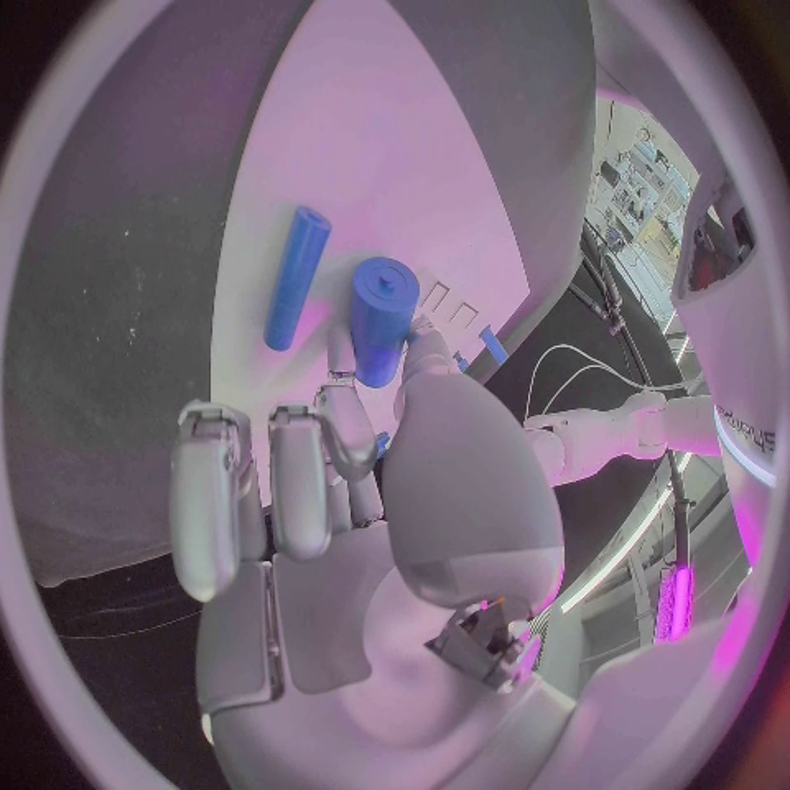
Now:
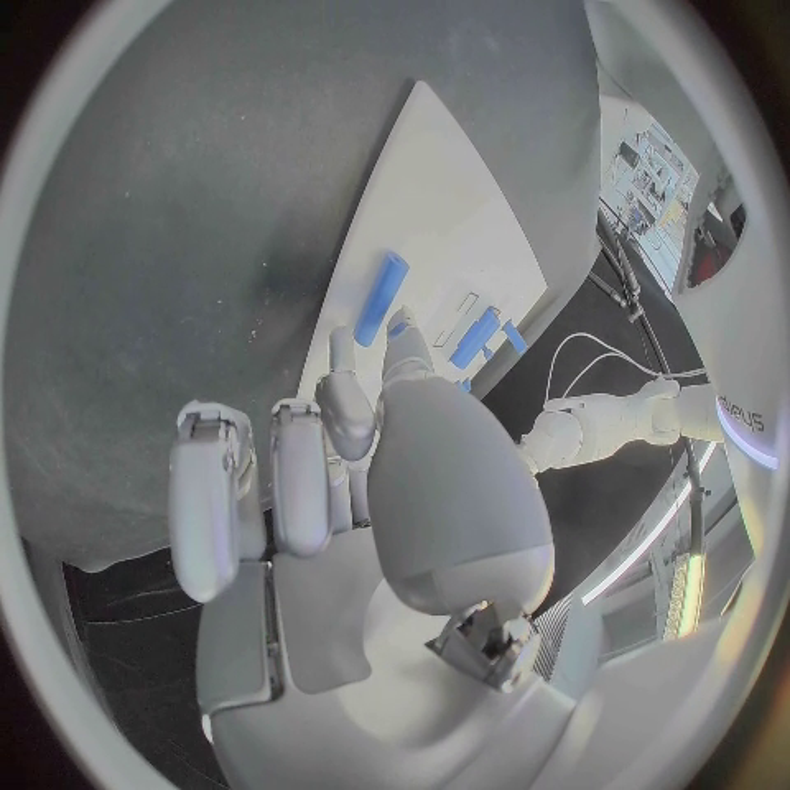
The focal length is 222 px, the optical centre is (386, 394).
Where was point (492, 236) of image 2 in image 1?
[468, 211]
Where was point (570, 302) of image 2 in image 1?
[551, 312]
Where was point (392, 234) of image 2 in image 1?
[313, 184]
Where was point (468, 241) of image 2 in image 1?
[433, 211]
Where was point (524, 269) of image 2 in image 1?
[506, 265]
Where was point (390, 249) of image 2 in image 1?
[312, 207]
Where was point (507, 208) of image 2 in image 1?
[487, 176]
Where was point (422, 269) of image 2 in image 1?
[366, 242]
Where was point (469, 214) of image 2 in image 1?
[435, 172]
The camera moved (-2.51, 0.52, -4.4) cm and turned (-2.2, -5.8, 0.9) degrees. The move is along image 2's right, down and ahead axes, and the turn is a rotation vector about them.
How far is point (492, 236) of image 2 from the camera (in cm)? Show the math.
Same point in image 1: (468, 211)
Lens distortion: too large to triangulate
Estimated depth ≈ 15.3 cm
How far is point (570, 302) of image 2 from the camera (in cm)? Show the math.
Same point in image 1: (551, 312)
Lens distortion: too large to triangulate
Estimated depth ≈ 56.3 cm
